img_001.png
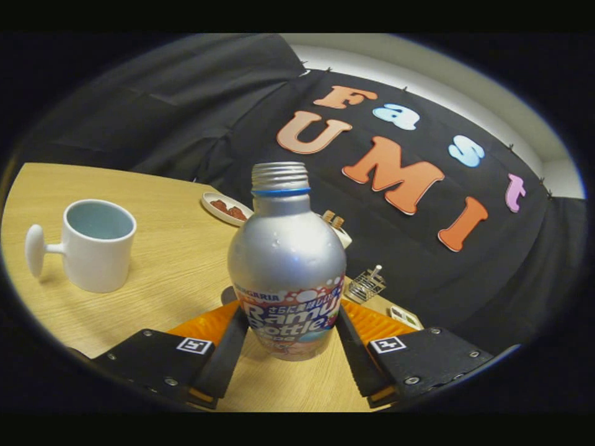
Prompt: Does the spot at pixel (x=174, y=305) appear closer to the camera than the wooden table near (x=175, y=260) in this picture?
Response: yep

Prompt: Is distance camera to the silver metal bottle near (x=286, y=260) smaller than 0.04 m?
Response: nope

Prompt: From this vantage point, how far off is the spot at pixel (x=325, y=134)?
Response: 0.800 m

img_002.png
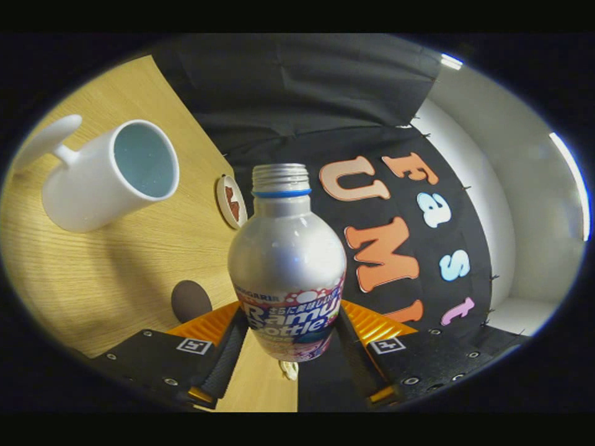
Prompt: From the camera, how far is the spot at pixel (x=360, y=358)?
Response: 0.072 m

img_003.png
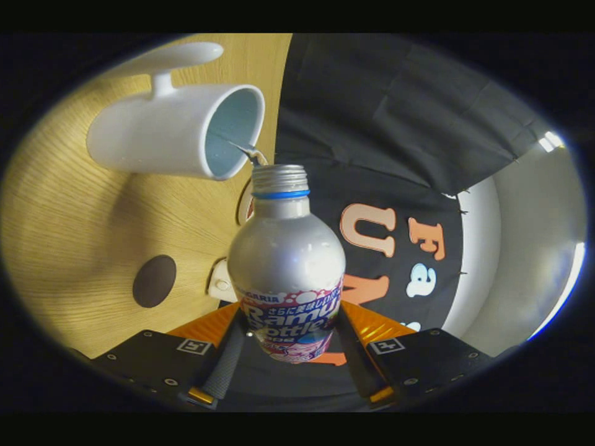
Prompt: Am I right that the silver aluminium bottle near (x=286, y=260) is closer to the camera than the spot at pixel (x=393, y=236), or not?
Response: yep

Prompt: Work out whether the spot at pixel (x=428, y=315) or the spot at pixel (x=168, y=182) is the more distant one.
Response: the spot at pixel (x=428, y=315)

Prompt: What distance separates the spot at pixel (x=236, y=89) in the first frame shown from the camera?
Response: 0.693 m

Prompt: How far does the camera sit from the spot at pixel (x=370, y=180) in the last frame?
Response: 0.917 m

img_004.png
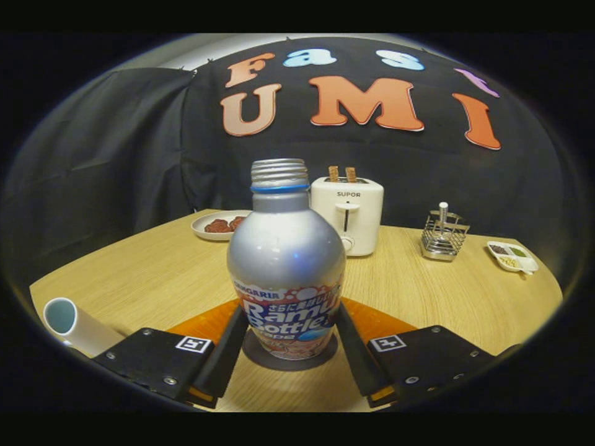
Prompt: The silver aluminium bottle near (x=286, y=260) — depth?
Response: 0.086 m

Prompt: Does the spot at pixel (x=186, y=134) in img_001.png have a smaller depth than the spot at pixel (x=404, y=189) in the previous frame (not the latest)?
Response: yep

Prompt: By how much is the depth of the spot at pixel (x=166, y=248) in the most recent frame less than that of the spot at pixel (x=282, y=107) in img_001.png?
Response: 0.427 m

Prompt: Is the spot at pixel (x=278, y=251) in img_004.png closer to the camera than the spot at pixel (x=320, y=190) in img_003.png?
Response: yep

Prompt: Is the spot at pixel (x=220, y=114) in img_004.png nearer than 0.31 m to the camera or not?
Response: nope

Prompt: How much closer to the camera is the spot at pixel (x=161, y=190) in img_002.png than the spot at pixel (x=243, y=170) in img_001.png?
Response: 0.767 m

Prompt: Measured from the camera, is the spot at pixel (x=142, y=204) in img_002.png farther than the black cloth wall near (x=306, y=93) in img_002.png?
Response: nope

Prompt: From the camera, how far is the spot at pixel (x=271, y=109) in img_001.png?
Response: 0.832 m

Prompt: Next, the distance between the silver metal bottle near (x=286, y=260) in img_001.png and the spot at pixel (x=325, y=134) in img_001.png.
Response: 0.857 m

